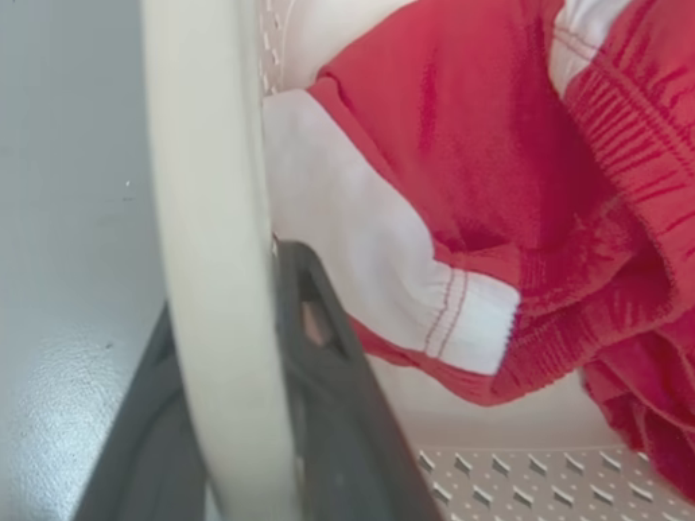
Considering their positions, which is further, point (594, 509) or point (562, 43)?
point (594, 509)

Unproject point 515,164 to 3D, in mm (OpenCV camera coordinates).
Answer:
(43, -25, 175)

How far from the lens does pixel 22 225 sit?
34.7 cm

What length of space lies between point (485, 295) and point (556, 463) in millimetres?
91

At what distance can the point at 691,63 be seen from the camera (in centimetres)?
14.5

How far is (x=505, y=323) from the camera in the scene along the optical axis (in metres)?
0.156

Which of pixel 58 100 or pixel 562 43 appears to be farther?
pixel 58 100

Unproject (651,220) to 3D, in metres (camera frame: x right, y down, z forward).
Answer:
(0.065, -0.009, 0.151)

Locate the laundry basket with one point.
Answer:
[206, 34]

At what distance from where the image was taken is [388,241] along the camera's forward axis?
147 mm

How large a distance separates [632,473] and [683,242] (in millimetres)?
89

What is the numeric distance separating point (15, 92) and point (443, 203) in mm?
280

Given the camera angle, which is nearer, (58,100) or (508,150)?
(508,150)

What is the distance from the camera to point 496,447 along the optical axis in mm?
225

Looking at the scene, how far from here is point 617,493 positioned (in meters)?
0.206

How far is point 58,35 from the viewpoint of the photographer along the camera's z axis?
340 mm

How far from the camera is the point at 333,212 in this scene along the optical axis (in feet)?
0.486

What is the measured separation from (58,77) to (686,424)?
327mm
